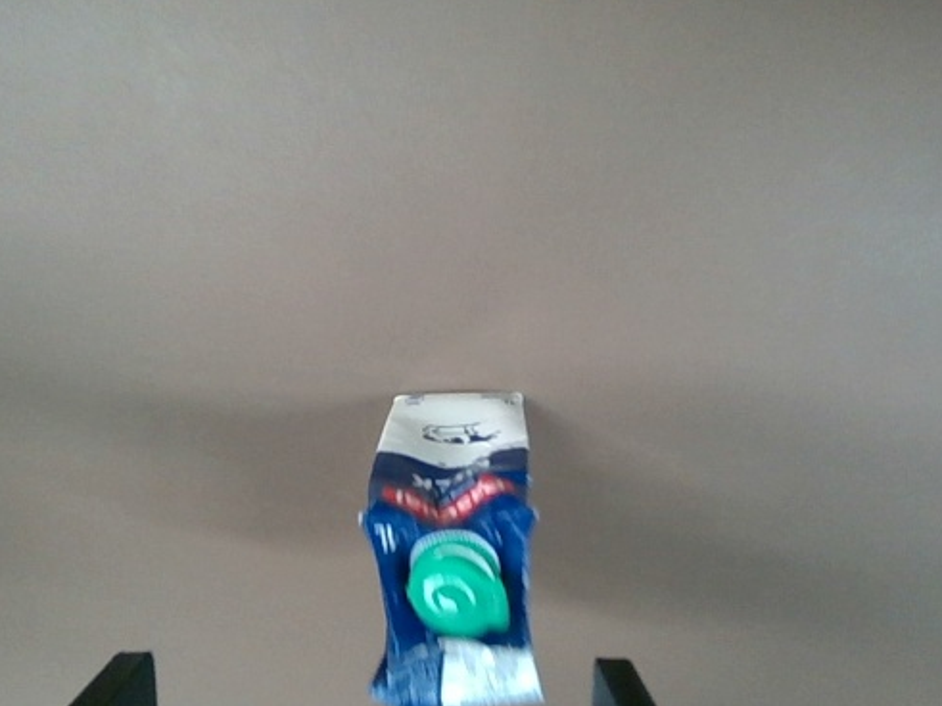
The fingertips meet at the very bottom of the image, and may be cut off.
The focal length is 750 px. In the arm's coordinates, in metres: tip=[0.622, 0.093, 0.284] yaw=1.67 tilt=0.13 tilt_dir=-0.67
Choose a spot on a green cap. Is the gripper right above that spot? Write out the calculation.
Green cap: pixel (457, 595)
Spot straight below the gripper: (427, 497)
Offset right in the image ≈ 0.013 m
Offset up in the image ≈ -0.022 m
Image right, in the arm's axes = (cos(yaw), sin(yaw)) = (cos(1.67), sin(1.67)) = (-0.099, 0.995)
Image up, in the arm's axes = (-sin(yaw), cos(yaw)) = (-0.995, -0.099)
Move = offset right · image right + offset up · image up = 0.013 · (-0.099, 0.995) + (-0.022) · (-0.995, -0.099) = (0.021, 0.015) m
New position = tip + move = (0.622, 0.093) + (0.021, 0.015) = (0.643, 0.108) m
Length of the move = √(0.021² + 0.015²) = 0.026 m
Lined up (within 0.02 m)? 0.026 ≥ 0.02, so no
